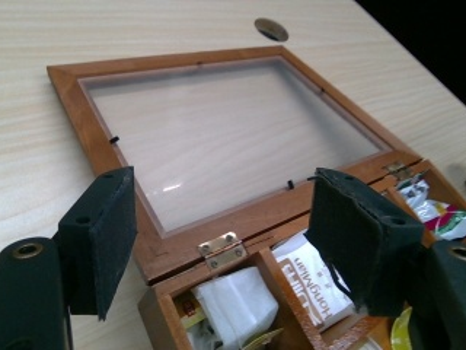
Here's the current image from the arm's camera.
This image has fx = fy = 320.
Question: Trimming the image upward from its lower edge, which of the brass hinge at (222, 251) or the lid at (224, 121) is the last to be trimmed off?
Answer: the lid

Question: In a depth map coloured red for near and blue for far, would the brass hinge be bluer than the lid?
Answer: no

